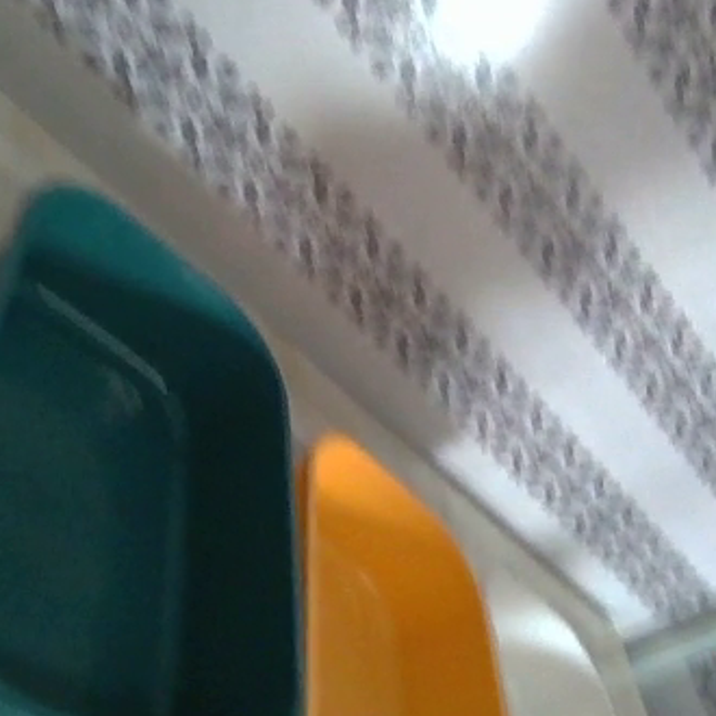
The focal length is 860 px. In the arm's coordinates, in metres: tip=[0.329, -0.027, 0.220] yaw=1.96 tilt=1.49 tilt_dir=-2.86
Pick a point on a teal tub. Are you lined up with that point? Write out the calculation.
Teal tub: at (109, 567)
Going straight down, the gripper lands: left of the picture
Offset right in the picture ≈ 0.107 m
Offset up in the picture ≈ 0.190 m
Picture right, in the arm's axes = (cos(yaw), sin(yaw)) = (cos(1.96), sin(1.96)) = (-0.379, 0.925)
Picture up, in the arm's axes = (-sin(yaw), cos(yaw)) = (-0.925, -0.379)
Move = offset right * picture right + offset up * picture up = 0.107 * (-0.379, 0.925) + 0.190 * (-0.925, -0.379) = (-0.216, 0.027) m
Target = tip + move = (0.329, -0.027) + (-0.216, 0.027) = (0.113, 0.000) m
Distance to move = sqrt((-0.216)^2 + 0.027^2) = 0.218 m
Lined up (within 0.02 m)? 0.218 >= 0.02, so no
